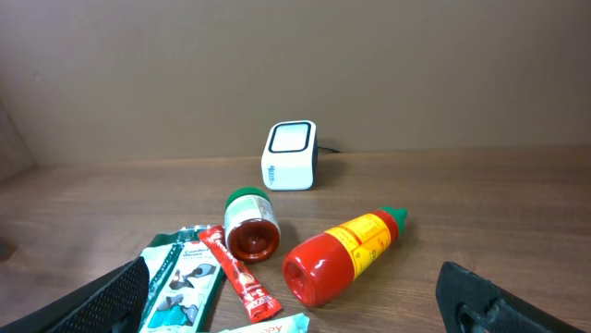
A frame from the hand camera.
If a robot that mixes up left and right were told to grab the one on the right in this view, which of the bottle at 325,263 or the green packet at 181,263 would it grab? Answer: The green packet.
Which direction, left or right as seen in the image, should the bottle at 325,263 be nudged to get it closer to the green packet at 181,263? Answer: Left.
